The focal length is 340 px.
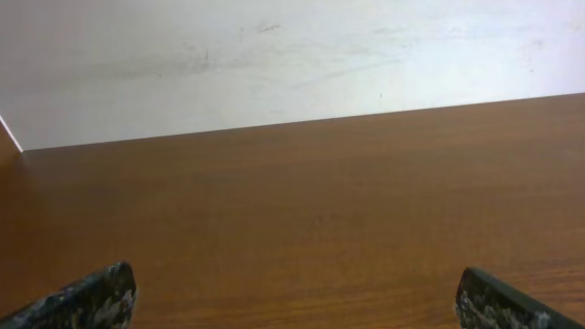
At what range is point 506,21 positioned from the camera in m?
0.534

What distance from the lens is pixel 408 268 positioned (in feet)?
1.001

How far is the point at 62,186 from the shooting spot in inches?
20.80

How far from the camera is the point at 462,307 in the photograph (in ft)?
0.306

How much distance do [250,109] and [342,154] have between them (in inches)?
8.28

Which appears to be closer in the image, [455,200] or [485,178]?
[455,200]

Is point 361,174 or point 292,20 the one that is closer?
point 361,174

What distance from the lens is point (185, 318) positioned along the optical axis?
29.1 centimetres

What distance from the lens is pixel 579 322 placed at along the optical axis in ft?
0.791

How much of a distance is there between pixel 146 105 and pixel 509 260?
600mm

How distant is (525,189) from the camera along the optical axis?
14.88 inches

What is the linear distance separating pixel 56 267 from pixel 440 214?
1.382 feet

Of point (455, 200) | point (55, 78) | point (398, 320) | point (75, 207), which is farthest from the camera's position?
point (55, 78)

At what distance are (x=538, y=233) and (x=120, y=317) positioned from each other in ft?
1.214

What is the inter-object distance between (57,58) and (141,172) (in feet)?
0.848

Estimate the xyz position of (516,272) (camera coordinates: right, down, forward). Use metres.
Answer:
(0.195, 0.094, 0.284)

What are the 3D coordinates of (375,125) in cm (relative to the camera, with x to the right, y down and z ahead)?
(14.3, -6.7, 57.7)

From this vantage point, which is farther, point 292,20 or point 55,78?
point 55,78

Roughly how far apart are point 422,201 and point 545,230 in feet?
0.391

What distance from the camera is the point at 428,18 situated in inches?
21.11

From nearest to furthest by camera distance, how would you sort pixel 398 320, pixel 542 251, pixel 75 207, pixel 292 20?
pixel 398 320, pixel 542 251, pixel 75 207, pixel 292 20

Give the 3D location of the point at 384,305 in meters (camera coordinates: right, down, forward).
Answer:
(0.076, 0.117, 0.275)

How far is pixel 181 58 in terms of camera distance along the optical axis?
0.578 meters
